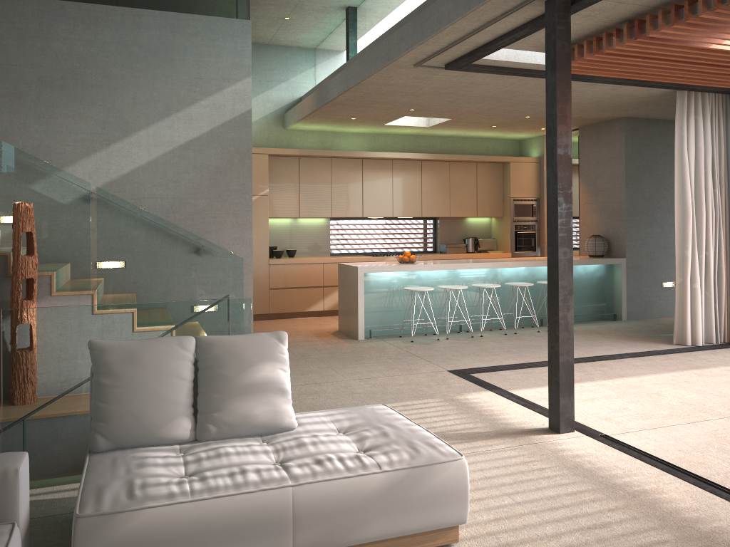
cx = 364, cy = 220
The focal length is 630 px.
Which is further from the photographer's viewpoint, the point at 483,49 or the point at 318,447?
the point at 483,49

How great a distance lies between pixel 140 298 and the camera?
220 inches

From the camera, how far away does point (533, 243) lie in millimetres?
11004

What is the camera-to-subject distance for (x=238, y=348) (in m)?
3.13

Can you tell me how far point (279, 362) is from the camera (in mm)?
3171

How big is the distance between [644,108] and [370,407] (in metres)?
6.69

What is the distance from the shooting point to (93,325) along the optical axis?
11.5 feet

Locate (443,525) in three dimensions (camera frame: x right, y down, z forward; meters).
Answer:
(0.34, 1.31, 2.70)

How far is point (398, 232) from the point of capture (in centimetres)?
1095

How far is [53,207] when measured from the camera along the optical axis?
17.6 feet

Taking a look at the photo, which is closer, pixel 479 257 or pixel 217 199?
pixel 217 199

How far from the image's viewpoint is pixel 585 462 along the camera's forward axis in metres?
3.72

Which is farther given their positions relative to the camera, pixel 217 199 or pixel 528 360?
pixel 217 199

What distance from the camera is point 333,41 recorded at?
30.6ft

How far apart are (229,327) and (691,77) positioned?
188 inches

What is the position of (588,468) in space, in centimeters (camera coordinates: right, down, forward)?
(129, 143, 363)

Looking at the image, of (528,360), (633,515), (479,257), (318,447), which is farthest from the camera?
(479,257)

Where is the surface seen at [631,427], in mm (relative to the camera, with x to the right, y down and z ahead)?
(1867, 1449, 4406)

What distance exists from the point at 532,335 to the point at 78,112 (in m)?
5.88

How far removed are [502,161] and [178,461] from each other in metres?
8.92

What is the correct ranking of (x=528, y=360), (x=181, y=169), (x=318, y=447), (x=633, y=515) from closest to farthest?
(x=318, y=447), (x=633, y=515), (x=528, y=360), (x=181, y=169)

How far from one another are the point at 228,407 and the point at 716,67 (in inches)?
196

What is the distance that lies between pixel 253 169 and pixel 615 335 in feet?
17.9
